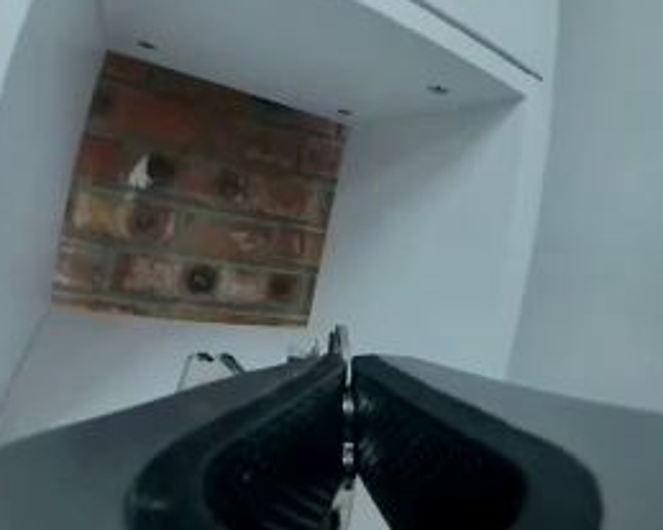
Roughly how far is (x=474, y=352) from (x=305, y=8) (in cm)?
22.5

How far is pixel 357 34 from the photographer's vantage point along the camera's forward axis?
17.8 centimetres

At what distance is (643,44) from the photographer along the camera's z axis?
39.6 centimetres

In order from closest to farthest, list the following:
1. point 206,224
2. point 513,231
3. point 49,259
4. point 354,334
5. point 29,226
point 29,226
point 513,231
point 49,259
point 354,334
point 206,224

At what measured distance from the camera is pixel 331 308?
40.1cm

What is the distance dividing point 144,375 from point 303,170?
1.009ft

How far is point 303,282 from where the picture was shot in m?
0.515

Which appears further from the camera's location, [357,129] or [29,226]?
[357,129]

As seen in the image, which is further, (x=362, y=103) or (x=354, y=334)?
(x=354, y=334)

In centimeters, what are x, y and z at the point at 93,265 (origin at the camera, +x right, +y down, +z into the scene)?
(-25.7, 0.9, 38.9)

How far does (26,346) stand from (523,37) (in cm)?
38.3

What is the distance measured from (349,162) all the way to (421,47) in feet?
0.724

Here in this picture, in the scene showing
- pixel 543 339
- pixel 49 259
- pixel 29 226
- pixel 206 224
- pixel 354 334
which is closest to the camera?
pixel 29 226

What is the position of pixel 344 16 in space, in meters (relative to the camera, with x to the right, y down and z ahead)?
(0.006, -0.119, 0.160)

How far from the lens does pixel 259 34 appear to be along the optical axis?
7.83 inches

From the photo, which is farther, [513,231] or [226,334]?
[226,334]

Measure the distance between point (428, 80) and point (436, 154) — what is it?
0.235ft

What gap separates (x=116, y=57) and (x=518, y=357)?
2.210ft

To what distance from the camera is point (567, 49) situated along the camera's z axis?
50.0 cm

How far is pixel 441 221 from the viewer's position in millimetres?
277

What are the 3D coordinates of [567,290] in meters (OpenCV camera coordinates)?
(0.335, 0.049, 0.514)

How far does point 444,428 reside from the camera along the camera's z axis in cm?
7.9

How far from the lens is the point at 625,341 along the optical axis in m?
0.441
